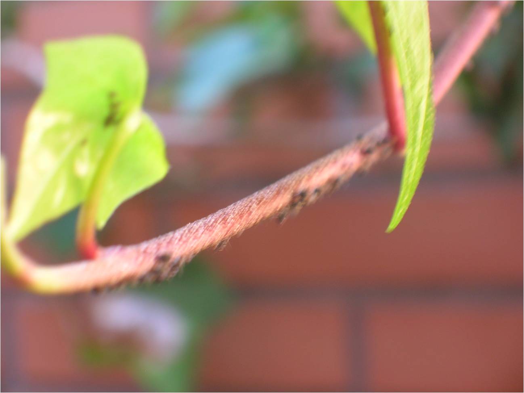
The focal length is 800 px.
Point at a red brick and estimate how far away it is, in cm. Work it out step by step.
Position in the image: (279, 347)
Opposite edges: (204, 357), (347, 340)
Span in the image = √((347 - 204)² + (357 - 340)²) = 144 px
True span ≈ 8.8 cm
Depth = focal length × true span / span in the image = 800 × 8.8 / 144 = 48.9 cm
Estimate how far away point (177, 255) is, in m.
0.176
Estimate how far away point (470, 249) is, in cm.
43.7
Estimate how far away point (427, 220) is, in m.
0.442
